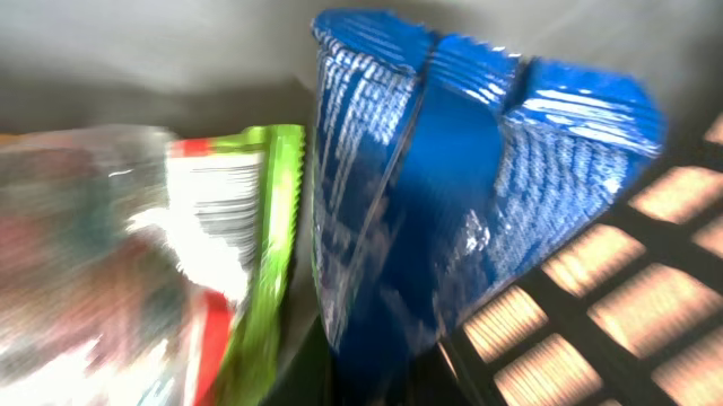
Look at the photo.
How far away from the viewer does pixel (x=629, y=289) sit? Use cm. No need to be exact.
11
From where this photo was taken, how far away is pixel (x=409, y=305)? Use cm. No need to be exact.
7
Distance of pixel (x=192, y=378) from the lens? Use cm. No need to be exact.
11
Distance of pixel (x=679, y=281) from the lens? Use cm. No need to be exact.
10
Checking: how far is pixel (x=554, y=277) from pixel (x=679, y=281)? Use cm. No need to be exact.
3
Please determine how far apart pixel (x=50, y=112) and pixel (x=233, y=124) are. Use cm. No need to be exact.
5
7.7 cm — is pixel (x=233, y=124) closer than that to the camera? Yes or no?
No
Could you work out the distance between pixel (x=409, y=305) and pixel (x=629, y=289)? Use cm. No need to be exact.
8
